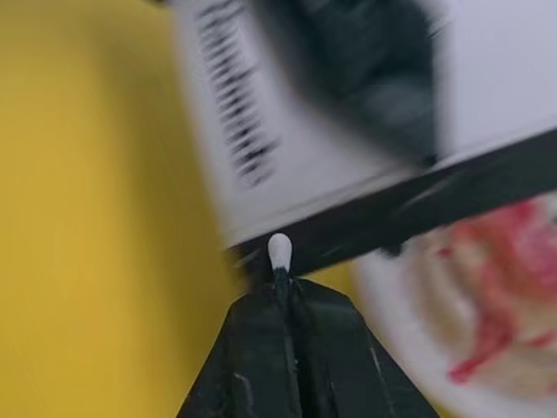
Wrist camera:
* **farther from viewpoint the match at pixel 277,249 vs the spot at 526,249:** the spot at 526,249
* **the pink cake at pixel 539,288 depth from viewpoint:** 189 mm
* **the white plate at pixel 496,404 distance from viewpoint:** 207 mm
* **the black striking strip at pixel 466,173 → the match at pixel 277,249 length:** 39 mm
